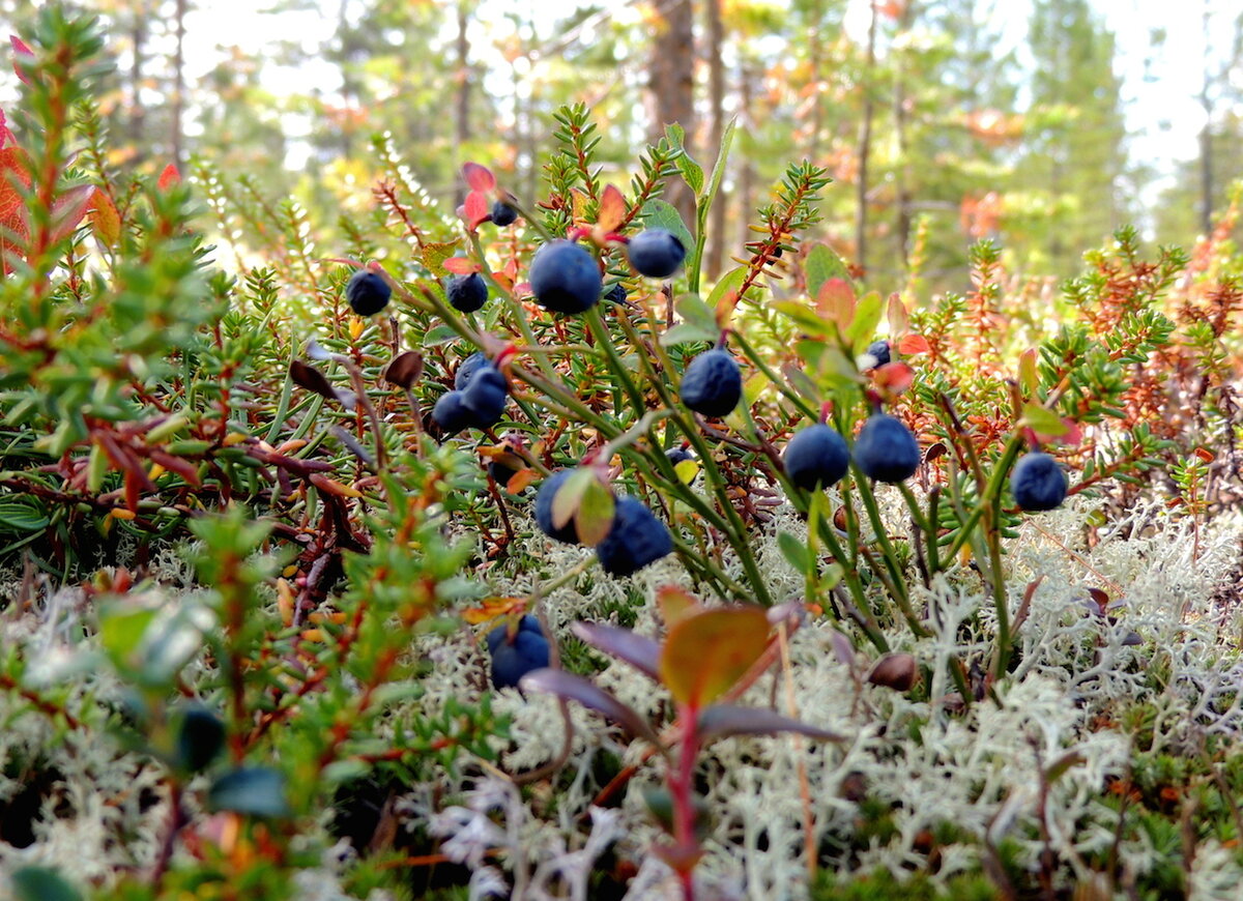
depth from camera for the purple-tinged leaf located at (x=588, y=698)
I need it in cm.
about 11.9 centimeters

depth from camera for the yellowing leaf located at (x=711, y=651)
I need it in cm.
about 11.3 centimeters

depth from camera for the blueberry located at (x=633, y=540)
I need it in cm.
about 13.8 centimeters

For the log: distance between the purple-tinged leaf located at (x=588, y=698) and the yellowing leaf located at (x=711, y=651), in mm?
about 15 millimeters

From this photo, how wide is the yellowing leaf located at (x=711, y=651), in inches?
about 0.3 inches

